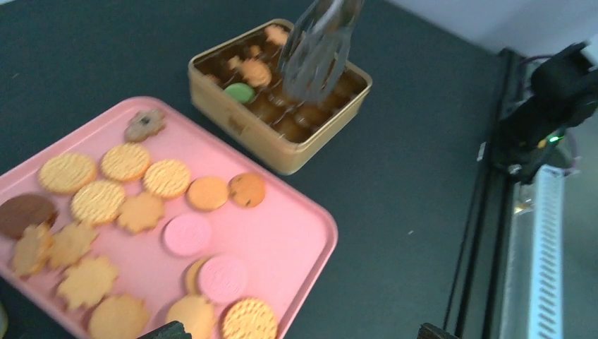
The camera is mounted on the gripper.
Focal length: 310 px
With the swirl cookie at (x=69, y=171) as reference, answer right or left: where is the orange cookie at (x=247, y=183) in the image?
Right
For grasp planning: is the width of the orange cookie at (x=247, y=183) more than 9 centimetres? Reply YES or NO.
NO
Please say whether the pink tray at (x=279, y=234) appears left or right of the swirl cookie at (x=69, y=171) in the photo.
Right
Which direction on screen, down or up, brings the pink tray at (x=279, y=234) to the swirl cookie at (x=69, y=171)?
Up
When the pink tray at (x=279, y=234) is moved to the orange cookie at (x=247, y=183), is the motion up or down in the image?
Up
